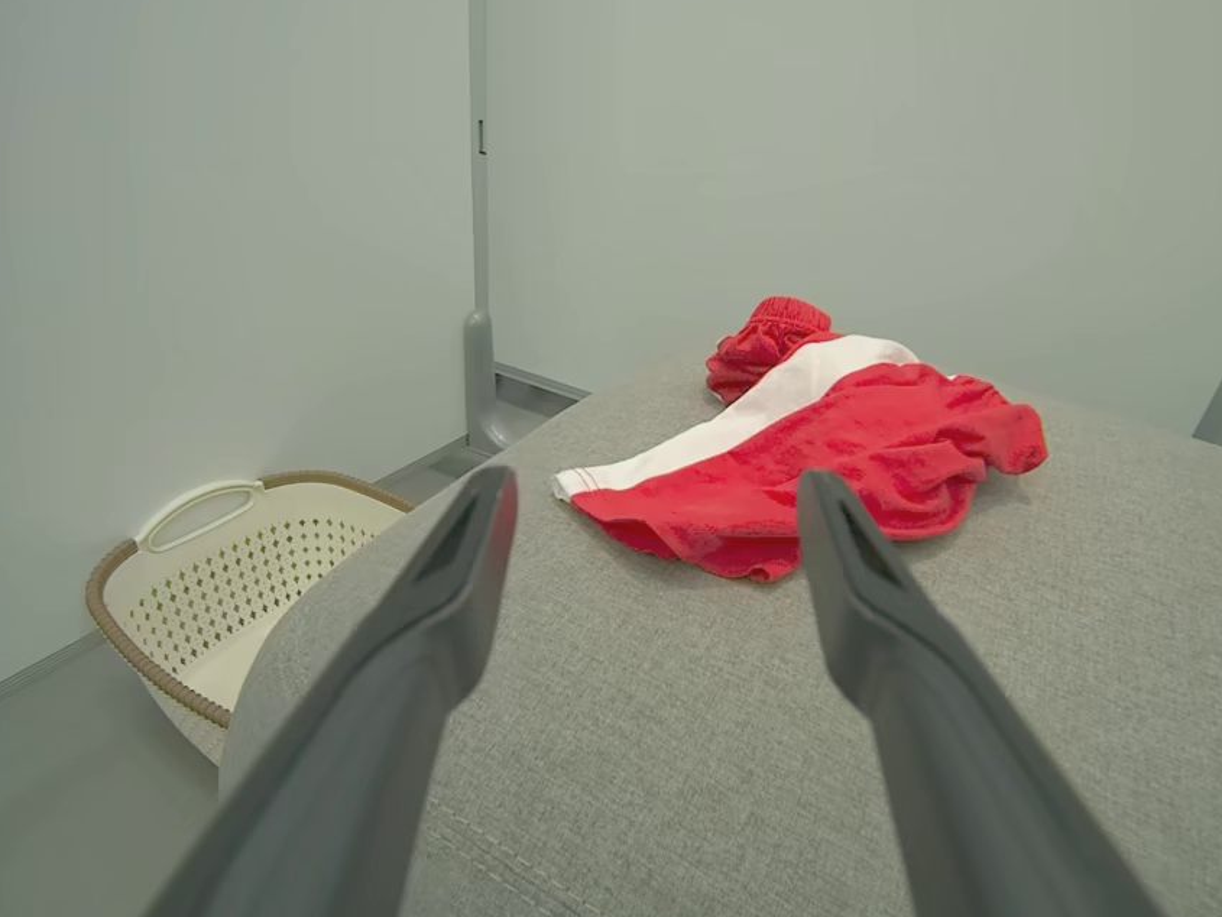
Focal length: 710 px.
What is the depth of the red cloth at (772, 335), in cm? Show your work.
Actual size: about 7.3 cm
Endpoints: (707, 377), (816, 308)
Apparent size = sqrt((816 - 707)^2 + (377 - 308)^2) = 129 px
Depth = focal length * actual size / apparent size = 710 * 7.3 / 129 = 40.2 cm
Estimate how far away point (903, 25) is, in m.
0.713
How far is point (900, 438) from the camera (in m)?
0.317
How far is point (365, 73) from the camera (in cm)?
61.0
